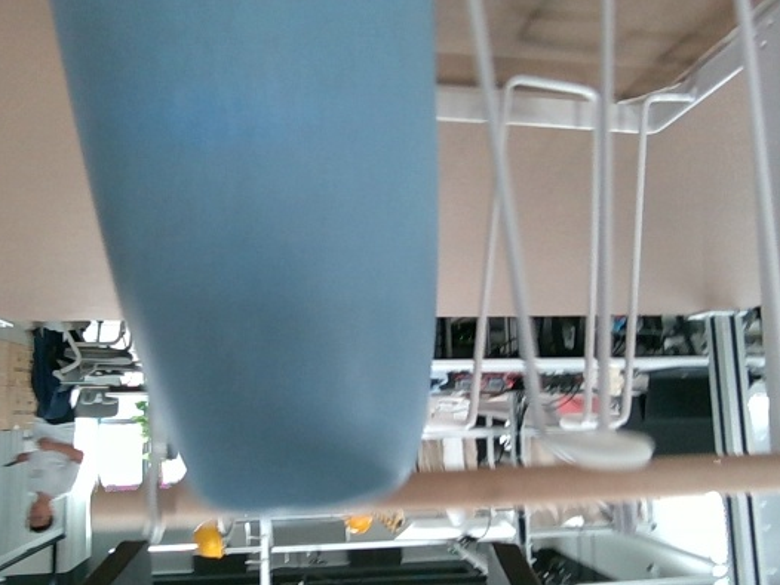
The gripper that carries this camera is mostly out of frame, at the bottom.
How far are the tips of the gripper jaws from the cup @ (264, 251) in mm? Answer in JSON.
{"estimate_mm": 98}
